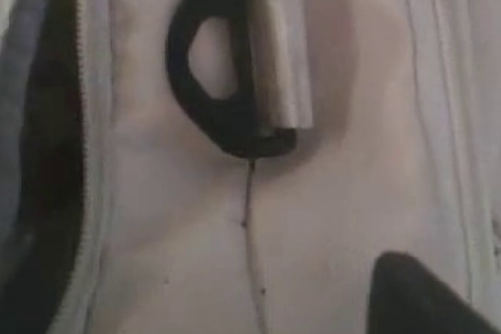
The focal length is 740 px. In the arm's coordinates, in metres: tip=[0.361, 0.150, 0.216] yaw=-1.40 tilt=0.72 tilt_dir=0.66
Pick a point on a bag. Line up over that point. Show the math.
Bag: at (265, 56)
Where the gripper would land: (290, 309)
Offset right in the picture ≈ -0.006 m
Offset up in the picture ≈ 0.061 m
Picture right, in the arm's axes = (cos(yaw), sin(yaw)) = (cos(-1.40), sin(-1.40)) = (0.170, -0.985)
Picture up, in the arm's axes = (-sin(yaw), cos(yaw)) = (0.985, 0.170)
Move = offset right * picture right + offset up * picture up = -0.006 * (0.170, -0.985) + 0.061 * (0.985, 0.170) = (0.059, 0.016) m
New position = tip + move = (0.361, 0.150) + (0.059, 0.016) = (0.420, 0.166) m
Distance to move = sqrt(0.059^2 + 0.016^2) = 0.061 m
Lined up before the move (within 0.02 m)? 0.061 >= 0.02, so no
